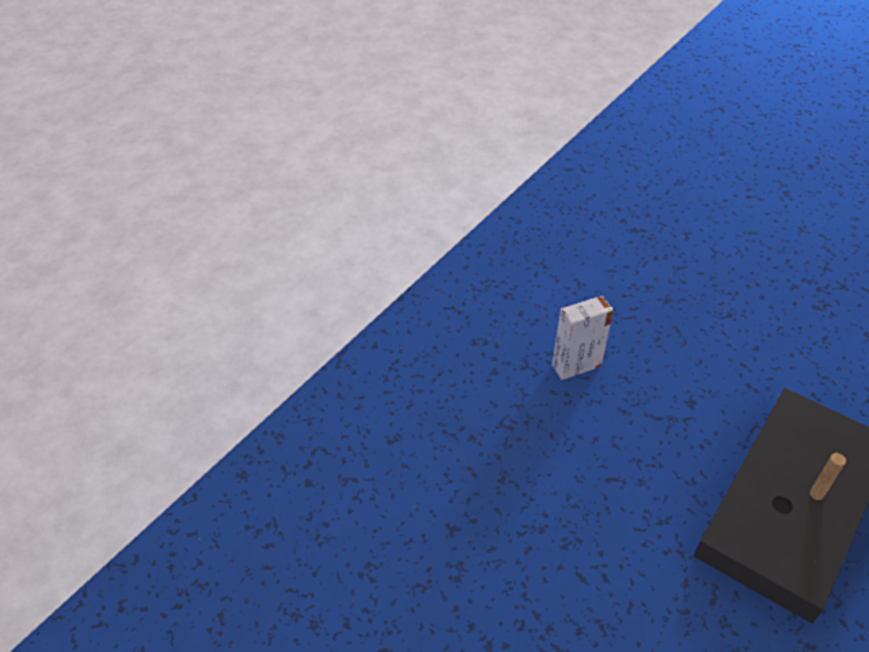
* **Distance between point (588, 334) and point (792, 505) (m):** 0.18
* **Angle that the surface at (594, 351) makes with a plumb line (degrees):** 0
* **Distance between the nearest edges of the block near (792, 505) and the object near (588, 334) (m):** 0.13
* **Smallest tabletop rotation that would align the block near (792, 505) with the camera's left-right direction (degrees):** 55
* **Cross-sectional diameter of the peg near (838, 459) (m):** 0.01
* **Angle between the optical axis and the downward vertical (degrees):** 42
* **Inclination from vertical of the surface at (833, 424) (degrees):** 90
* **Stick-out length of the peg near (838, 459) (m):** 0.04
